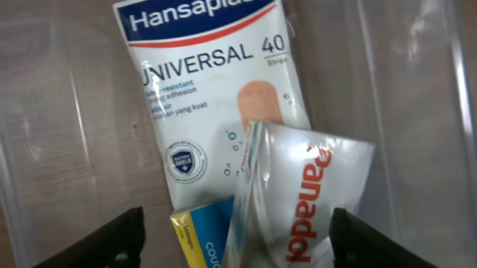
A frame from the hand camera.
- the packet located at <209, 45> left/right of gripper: Left.
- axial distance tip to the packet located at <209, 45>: 5.1 centimeters.
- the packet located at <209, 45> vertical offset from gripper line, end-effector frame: 6.0 centimeters up.
